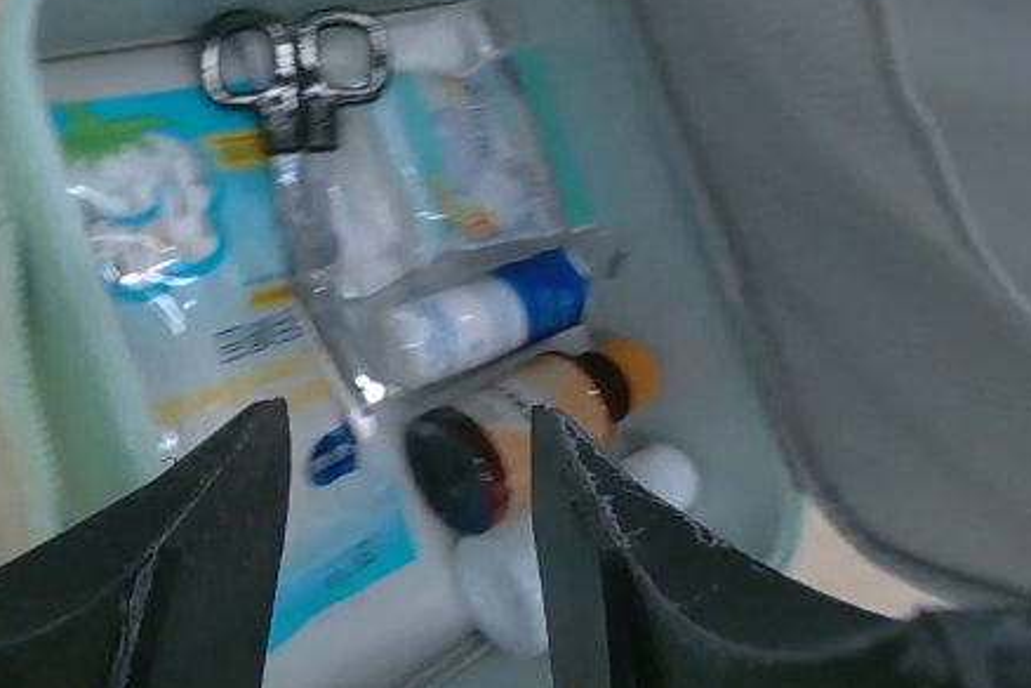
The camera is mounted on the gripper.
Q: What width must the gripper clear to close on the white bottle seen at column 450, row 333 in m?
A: 0.028m
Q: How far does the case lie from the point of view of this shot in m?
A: 0.241m
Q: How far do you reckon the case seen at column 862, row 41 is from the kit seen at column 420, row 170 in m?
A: 0.148m
